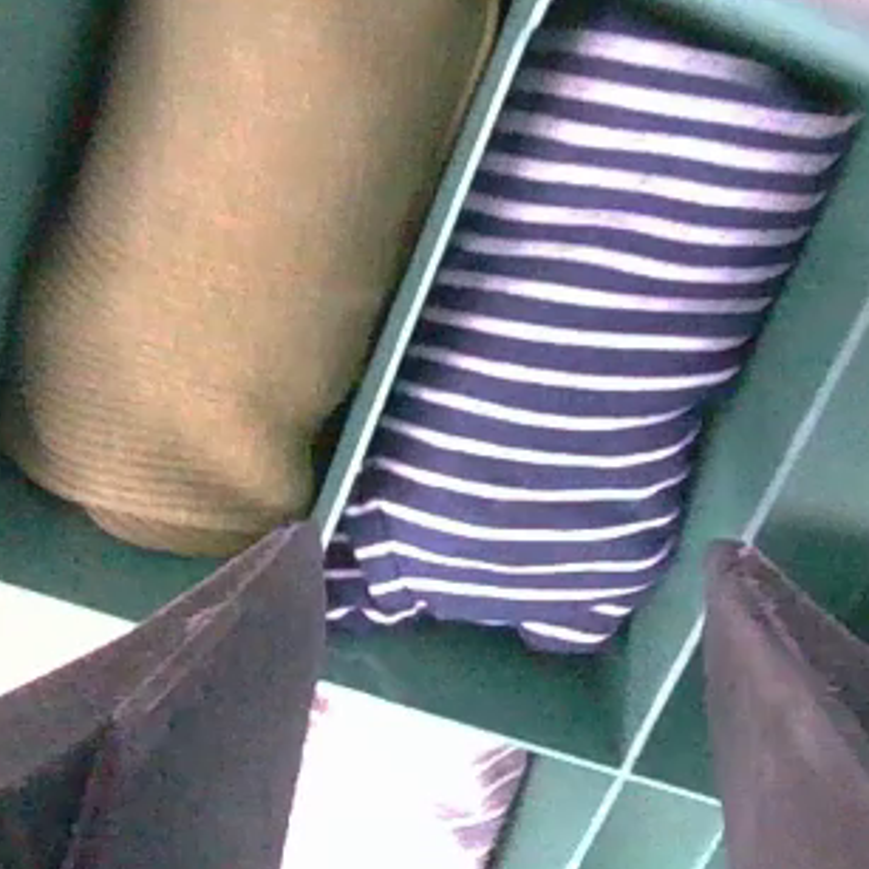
Would rotating the camera to the left push the navy white-striped underwear at x=660, y=162 further from the centre of view? -> yes
To blur out the navy white-striped underwear at x=660, y=162 for privacy, which half of the image should I blur, left or right? -> right
